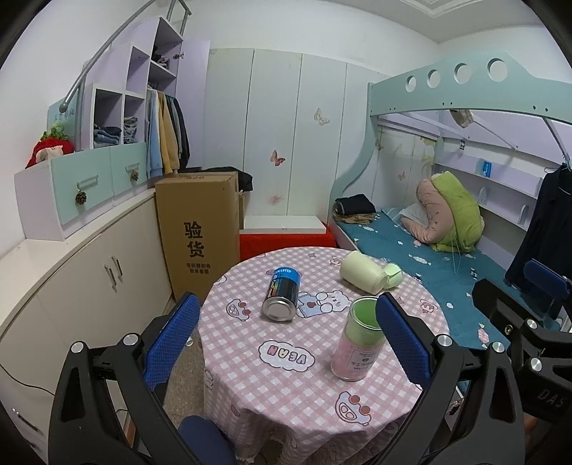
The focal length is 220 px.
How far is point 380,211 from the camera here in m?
2.070

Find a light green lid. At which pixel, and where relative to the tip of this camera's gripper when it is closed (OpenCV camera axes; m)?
(392, 274), offset (0.266, 0.069, 0.366)

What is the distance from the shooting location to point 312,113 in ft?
5.410

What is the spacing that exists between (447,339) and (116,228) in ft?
3.339

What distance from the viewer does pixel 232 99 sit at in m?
1.524

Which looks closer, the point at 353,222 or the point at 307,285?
the point at 307,285

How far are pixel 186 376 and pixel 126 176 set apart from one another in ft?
3.571

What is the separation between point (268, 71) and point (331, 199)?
1263 millimetres

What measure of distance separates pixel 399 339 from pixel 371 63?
2257mm

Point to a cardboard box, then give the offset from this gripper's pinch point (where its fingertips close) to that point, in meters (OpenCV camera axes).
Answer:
[198, 229], offset (-0.482, -0.056, 1.038)

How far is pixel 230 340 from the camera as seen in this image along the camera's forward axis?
363 millimetres

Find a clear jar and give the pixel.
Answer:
[358, 339]

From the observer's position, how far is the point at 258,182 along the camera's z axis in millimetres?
1839

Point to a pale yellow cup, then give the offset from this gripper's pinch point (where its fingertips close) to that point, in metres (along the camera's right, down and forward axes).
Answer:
(361, 276), offset (0.180, 0.069, 0.366)

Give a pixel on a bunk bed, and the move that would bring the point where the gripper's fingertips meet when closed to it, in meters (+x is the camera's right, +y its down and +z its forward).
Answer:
(447, 257), offset (1.167, 0.144, 1.146)

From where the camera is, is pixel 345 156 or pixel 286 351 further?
pixel 345 156

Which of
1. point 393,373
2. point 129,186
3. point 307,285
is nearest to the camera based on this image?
point 393,373

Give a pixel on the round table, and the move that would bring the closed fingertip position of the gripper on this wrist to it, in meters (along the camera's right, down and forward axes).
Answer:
(286, 390), offset (0.002, 0.206, 0.145)

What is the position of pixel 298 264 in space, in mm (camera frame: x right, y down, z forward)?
(38, 90, 631)

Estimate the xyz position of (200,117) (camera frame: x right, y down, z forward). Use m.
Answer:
(-0.680, -0.913, 1.493)

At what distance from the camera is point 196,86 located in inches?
53.82

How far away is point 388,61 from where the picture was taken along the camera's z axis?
4.819 ft

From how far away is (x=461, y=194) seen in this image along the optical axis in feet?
4.313
